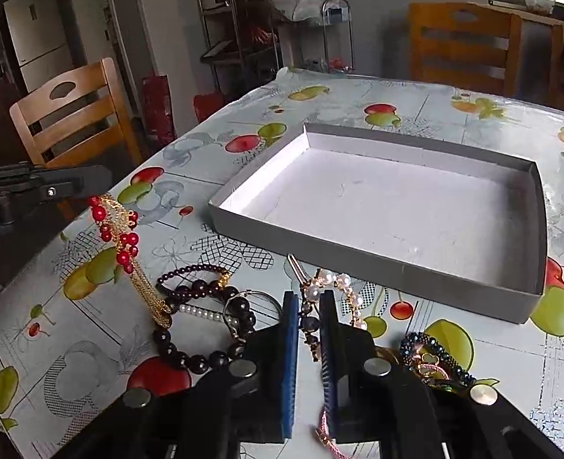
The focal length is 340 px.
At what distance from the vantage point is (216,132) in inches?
21.42

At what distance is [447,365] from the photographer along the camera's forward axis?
19.3 cm

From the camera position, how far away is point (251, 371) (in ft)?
0.257

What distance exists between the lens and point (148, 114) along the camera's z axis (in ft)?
7.489

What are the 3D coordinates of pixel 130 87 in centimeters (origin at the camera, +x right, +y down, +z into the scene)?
(-134.0, -121.5, 256.0)

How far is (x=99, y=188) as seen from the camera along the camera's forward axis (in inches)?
7.40

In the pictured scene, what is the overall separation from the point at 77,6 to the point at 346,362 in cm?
361.1

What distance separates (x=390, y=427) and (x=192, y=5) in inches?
112.32

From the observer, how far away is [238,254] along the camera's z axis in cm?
31.7

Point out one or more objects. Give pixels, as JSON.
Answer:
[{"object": "pink cord", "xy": [342, 457]}, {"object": "metal ring", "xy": [278, 307]}]

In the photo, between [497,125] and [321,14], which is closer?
[497,125]

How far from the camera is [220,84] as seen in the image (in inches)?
106.42

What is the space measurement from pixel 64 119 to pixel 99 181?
1.084 metres

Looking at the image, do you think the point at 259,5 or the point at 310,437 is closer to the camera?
the point at 310,437

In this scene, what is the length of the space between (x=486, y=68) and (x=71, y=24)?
3398mm

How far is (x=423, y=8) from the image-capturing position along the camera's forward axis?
941mm

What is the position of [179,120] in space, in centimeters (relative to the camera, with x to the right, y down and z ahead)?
(-81.2, -84.6, 249.1)

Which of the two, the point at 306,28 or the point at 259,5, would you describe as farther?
the point at 259,5
